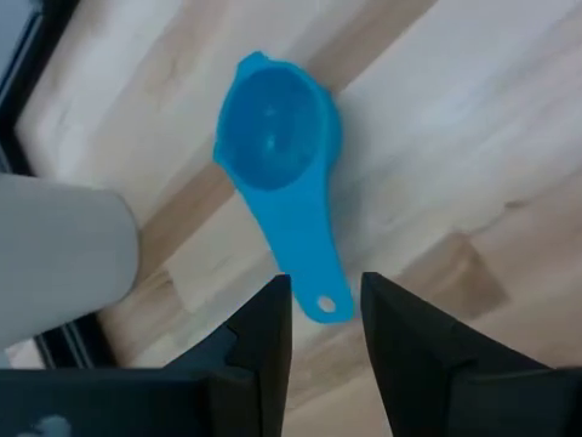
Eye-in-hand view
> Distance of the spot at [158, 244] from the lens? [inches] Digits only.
11.6
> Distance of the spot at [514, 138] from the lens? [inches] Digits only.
6.8
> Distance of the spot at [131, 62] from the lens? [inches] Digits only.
11.8
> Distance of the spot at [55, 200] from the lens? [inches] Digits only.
10.2
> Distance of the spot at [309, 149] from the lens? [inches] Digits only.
8.5
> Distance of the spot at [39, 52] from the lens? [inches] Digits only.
13.9
